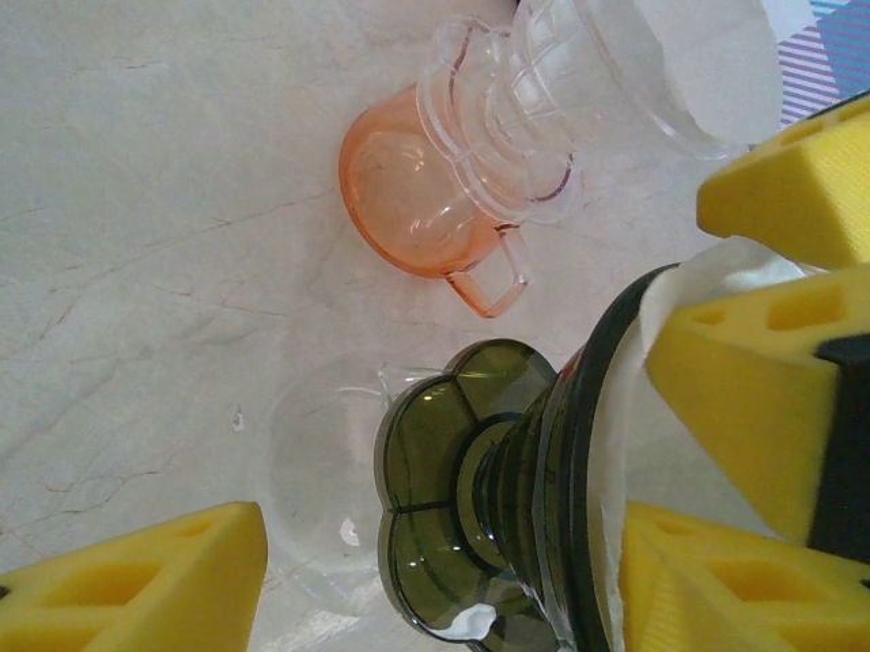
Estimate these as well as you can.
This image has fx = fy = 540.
Q: Are my finger tips less than 10 cm off from the dark green dripper @ (462, 503)?
A: Yes.
Q: How much lateral travel brings the tool tip in line with the white coffee filter @ (687, 292)? Answer in centimetres. Answer in a sentence.
A: The left-right offset of the white coffee filter @ (687, 292) with respect to the end effector is 4.9 cm to the right.
Q: Determine the axial distance between the fingertips and the white coffee filter @ (687, 292). Answer in centimetres. Answer in a sentence.
A: Depth-wise, along the approach, the white coffee filter @ (687, 292) lies in front of the fingers by 2.7 cm.
